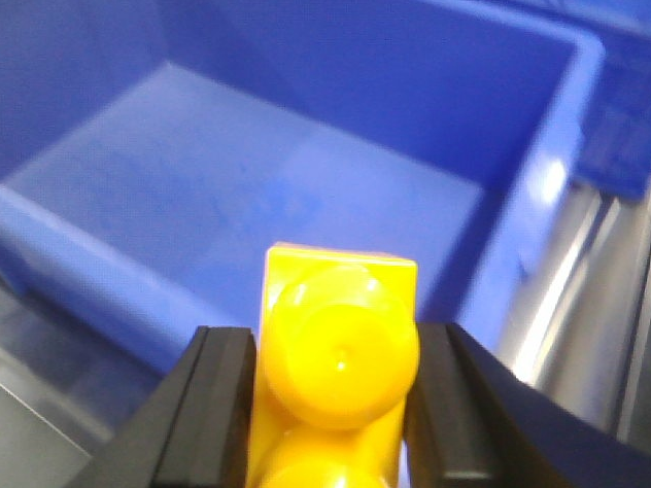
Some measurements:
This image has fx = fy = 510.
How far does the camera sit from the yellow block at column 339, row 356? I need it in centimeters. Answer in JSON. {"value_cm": 10.0}
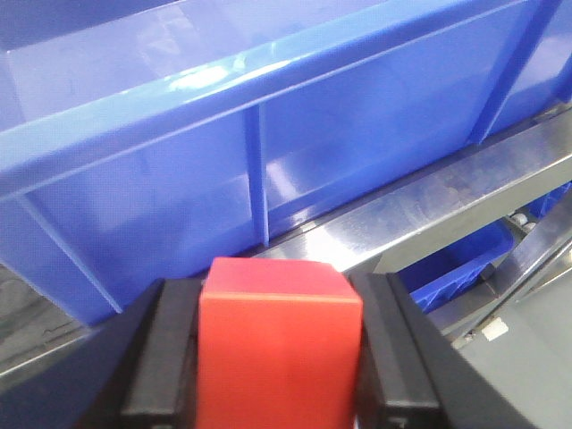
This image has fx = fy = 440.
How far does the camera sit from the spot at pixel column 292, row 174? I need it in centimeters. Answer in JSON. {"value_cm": 26.1}
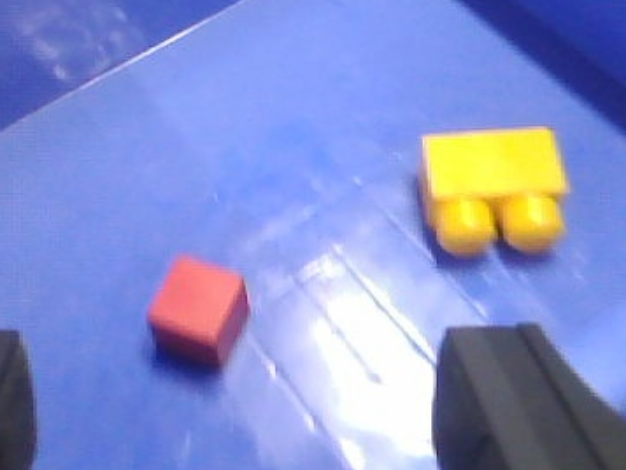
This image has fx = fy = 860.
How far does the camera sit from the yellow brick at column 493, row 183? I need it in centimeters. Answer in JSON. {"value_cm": 41.1}
